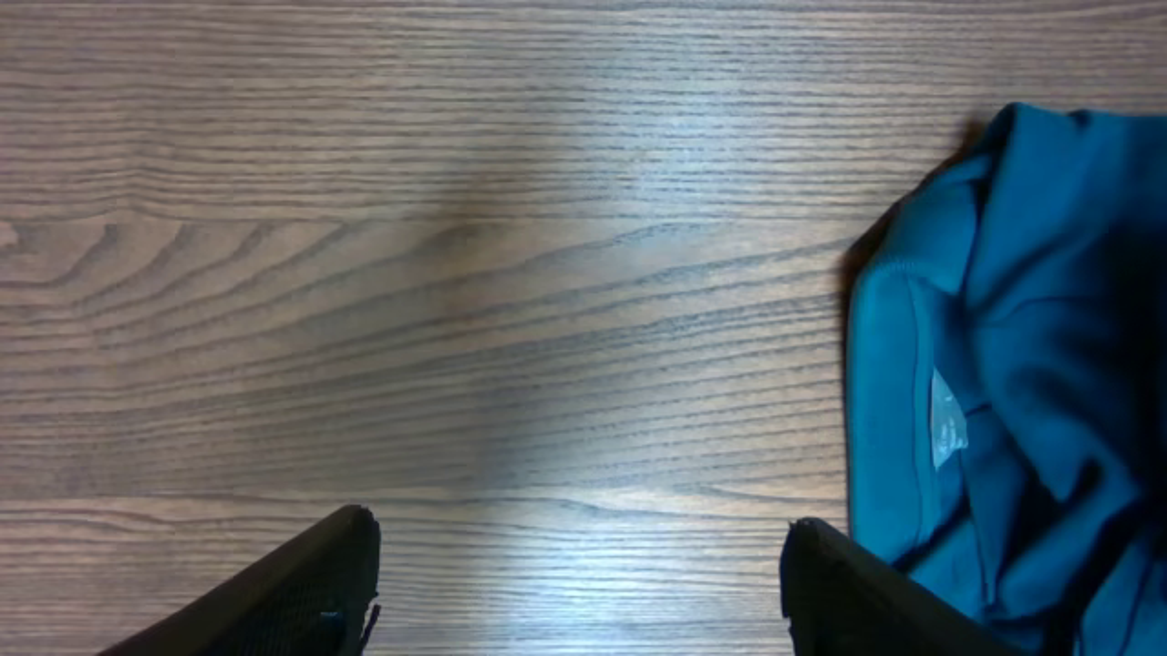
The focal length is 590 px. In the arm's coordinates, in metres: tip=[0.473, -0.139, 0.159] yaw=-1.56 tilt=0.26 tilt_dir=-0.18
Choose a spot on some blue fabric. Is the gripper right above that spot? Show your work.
Blue fabric: pixel (1011, 294)
Where the gripper would land: (564, 332)
Offset right in the image ≈ 0.177 m
Offset up in the image ≈ 0.022 m
Image right, in the arm's axes = (cos(yaw), sin(yaw)) = (cos(-1.56), sin(-1.56)) = (0.011, -1.000)
Image up, in the arm's axes = (-sin(yaw), cos(yaw)) = (1.000, 0.011)
Move = offset right * image right + offset up * image up = 0.177 * (0.011, -1.000) + 0.022 * (1.000, 0.011) = (0.024, -0.177) m
Goal = tip + move = (0.473, -0.139) + (0.024, -0.177) = (0.497, -0.316) m
Length of the move = sqrt(0.024^2 + (-0.177)^2) = 0.179 m
Lined up (within 0.02 m)? 0.179 >= 0.02, so no
